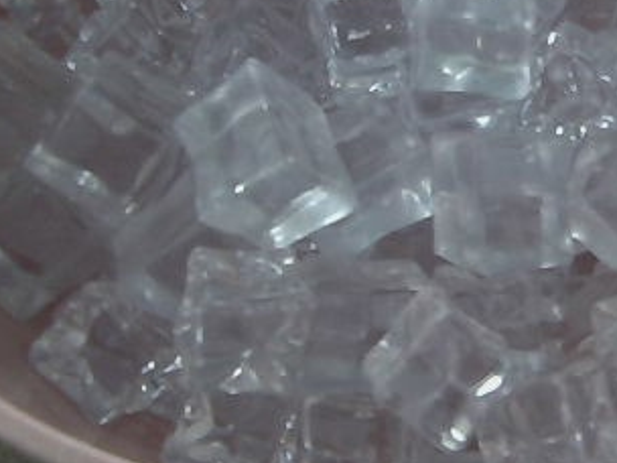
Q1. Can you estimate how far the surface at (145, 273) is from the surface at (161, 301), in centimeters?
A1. roughly 0.6 centimeters

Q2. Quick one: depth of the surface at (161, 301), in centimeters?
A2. roughly 16.7 centimeters

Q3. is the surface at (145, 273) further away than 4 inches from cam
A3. yes

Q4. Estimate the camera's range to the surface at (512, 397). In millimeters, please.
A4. roughly 154 millimeters

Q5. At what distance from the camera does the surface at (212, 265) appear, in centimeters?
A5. roughly 16.5 centimeters

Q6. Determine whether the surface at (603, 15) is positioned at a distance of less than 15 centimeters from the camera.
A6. no

